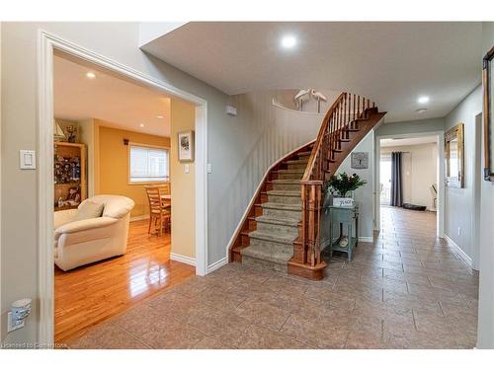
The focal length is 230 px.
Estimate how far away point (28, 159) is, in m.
1.345
